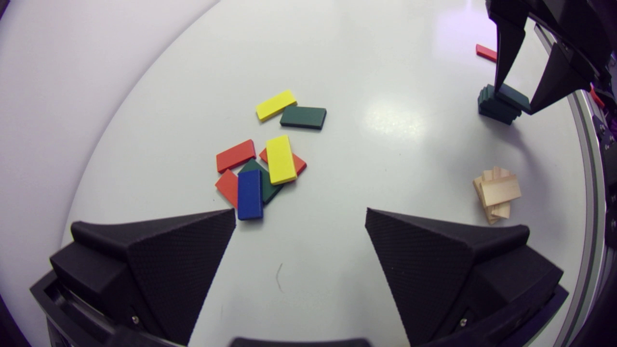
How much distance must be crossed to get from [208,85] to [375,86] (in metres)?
0.232

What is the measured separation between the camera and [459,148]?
0.151 meters

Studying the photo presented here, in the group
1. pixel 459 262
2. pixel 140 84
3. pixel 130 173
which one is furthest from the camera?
pixel 140 84

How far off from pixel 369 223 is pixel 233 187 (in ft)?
0.419

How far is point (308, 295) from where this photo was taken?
13.5 centimetres

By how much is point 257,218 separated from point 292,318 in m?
0.084

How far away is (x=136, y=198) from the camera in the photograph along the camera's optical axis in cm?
23.2

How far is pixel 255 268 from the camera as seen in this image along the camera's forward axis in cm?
15.5

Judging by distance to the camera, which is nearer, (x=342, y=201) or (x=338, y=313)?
(x=338, y=313)

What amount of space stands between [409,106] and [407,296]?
0.167 meters

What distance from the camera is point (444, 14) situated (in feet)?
0.794

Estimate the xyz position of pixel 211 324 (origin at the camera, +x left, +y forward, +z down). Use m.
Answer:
(0.076, 0.138, 0.145)

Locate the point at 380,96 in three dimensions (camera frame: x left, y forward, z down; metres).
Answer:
(-0.079, 0.198, -0.060)

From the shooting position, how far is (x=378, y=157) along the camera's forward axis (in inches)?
6.70

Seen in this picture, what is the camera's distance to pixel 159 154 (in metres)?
0.255

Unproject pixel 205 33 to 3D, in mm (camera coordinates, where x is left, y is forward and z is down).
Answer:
(216, 414, -286)

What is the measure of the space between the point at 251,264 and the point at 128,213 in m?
0.207

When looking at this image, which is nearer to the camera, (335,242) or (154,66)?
(335,242)

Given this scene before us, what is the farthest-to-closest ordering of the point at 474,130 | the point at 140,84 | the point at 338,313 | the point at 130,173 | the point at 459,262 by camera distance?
the point at 140,84
the point at 130,173
the point at 474,130
the point at 338,313
the point at 459,262

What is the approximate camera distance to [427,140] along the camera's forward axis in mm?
164

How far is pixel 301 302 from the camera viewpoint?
0.134 metres

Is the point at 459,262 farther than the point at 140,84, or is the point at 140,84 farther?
the point at 140,84

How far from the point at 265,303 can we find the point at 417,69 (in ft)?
0.876
